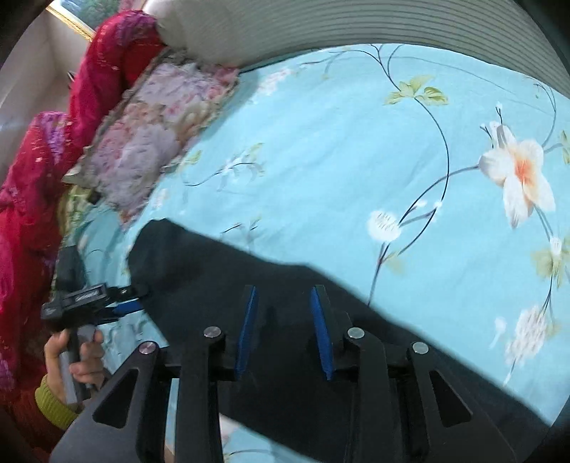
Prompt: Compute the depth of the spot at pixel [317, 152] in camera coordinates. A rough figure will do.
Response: 0.22 m

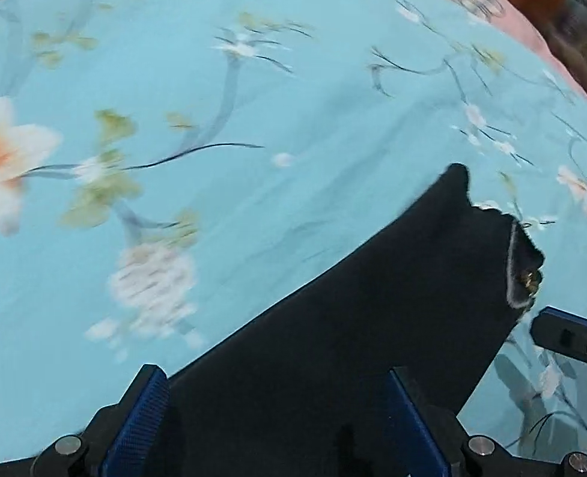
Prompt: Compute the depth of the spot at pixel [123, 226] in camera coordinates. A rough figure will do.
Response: 0.21 m

